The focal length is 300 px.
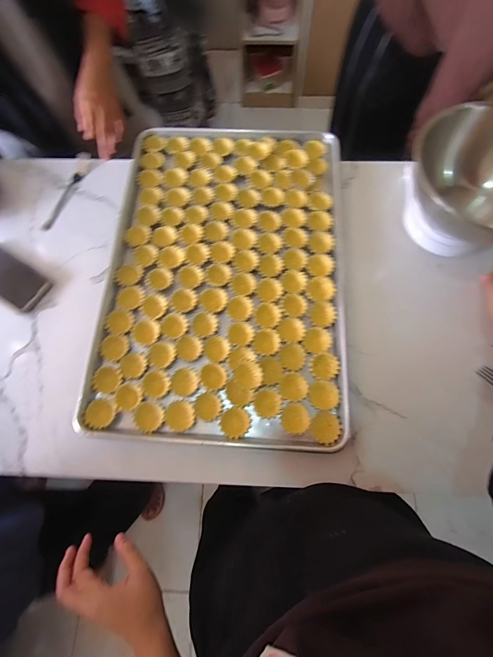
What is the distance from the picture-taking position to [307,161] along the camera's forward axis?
58.7 centimetres

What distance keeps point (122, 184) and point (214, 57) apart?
1.510 metres

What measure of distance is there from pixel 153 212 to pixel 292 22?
1.595 metres

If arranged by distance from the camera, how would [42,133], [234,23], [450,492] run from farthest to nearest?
[234,23] > [42,133] > [450,492]

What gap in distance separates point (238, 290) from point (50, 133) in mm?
547

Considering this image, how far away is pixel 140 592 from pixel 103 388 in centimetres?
26.1

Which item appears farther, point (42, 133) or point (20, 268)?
point (42, 133)

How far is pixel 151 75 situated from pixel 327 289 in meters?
1.407

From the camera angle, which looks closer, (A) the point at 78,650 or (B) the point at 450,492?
(B) the point at 450,492

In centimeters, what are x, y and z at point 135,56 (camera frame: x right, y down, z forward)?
(-44.9, -109.6, 122.3)

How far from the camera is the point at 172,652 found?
33.1cm

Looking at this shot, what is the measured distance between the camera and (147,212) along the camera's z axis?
1.862ft

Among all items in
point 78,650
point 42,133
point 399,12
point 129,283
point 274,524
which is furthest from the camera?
point 78,650

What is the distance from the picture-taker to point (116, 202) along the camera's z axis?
1.937ft

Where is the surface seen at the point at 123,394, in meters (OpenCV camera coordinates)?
(-0.189, 0.101, 0.467)

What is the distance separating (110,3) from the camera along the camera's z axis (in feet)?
1.863

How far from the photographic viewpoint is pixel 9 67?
53.3 centimetres

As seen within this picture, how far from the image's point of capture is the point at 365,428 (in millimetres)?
455

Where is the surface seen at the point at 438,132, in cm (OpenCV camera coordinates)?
(28.0, -28.6, 44.2)

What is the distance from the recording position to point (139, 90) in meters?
1.398

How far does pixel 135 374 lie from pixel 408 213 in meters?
0.548

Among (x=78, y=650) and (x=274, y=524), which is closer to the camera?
(x=274, y=524)

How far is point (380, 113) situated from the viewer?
859 millimetres
